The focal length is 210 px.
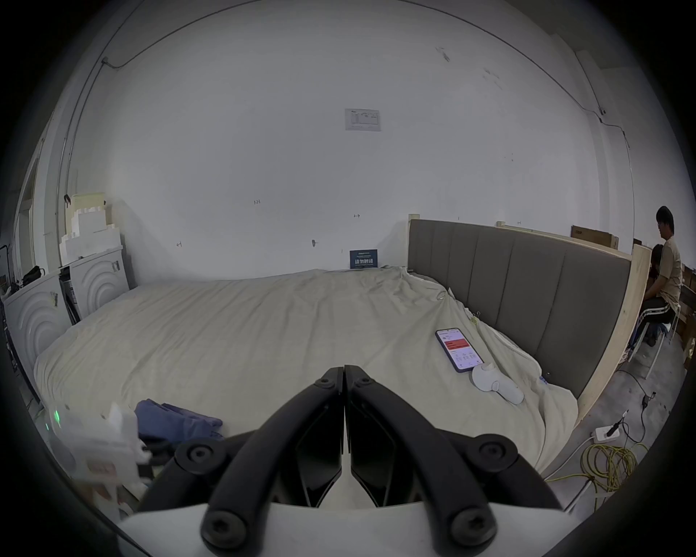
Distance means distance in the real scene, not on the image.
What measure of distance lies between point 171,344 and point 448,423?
0.765m

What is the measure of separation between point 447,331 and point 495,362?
0.557 feet

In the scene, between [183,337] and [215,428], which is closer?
[215,428]

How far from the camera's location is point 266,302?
0.803 m

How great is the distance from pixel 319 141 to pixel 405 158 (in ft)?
1.792

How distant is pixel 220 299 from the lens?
2.736ft

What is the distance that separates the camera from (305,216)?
3.890 ft

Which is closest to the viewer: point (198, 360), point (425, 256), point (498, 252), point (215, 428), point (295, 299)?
point (215, 428)

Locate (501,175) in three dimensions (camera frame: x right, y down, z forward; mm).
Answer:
(1240, -837, 1222)

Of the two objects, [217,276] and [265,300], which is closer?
[265,300]

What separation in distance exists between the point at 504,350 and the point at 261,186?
1364 millimetres

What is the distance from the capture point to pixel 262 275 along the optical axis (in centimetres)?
125.1

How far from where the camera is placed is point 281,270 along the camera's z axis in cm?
125.9

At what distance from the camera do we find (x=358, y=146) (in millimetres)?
1095

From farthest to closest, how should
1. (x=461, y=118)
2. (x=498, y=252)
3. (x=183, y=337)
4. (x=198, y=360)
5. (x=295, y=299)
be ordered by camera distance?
1. (x=461, y=118)
2. (x=295, y=299)
3. (x=183, y=337)
4. (x=498, y=252)
5. (x=198, y=360)

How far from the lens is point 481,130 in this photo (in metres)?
1.102

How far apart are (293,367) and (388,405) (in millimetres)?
440

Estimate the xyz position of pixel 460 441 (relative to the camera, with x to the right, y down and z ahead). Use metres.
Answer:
(0.039, 0.057, 0.050)

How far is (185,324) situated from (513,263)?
1062 mm

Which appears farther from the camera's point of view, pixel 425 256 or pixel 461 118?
pixel 461 118

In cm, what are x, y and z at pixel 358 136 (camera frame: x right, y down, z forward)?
(6.2, -87.3, 107.4)

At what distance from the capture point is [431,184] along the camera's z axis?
3.962 feet

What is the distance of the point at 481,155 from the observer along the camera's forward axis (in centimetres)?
116.5
